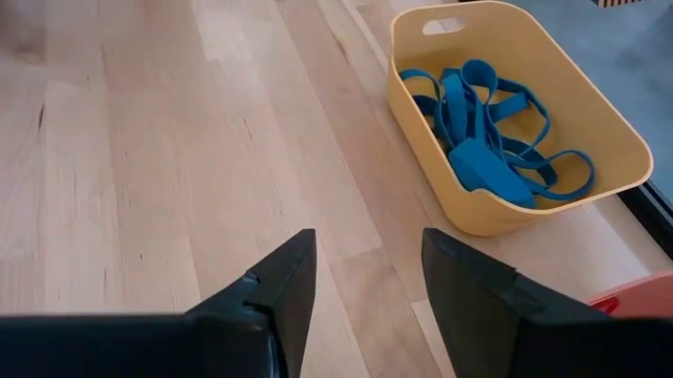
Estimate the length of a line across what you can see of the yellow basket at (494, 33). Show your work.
Actual size ≈ 15.1 cm
Edge pixels: (415, 153), (579, 68)
Size in pixels = √((579 - 415)² + (153 - 68)²) = 185 px
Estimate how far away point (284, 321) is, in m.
0.066
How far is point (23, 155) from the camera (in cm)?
27.1
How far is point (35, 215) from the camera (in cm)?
24.9
